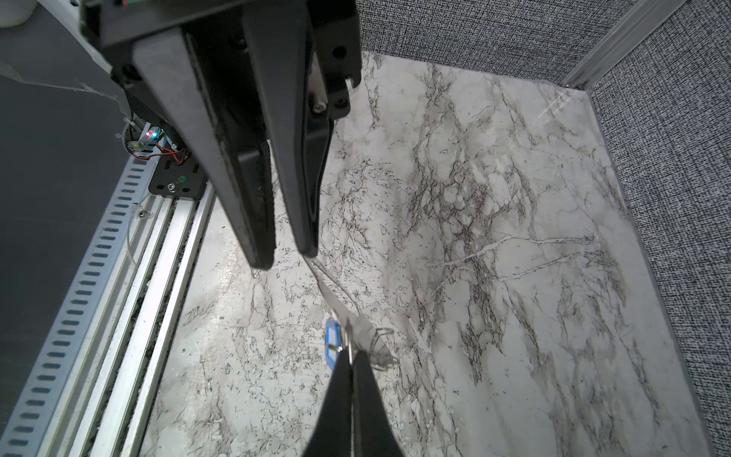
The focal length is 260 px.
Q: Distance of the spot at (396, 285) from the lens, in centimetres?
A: approx. 36.4 centimetres
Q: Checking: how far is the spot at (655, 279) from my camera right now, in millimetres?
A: approx. 419 millimetres
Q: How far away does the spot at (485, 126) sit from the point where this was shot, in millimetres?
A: approx. 495 millimetres
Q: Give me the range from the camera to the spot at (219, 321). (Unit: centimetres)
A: approx. 32.2 centimetres
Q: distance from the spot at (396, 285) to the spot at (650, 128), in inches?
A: approx. 22.2 inches
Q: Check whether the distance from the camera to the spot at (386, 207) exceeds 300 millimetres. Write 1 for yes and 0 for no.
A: 1
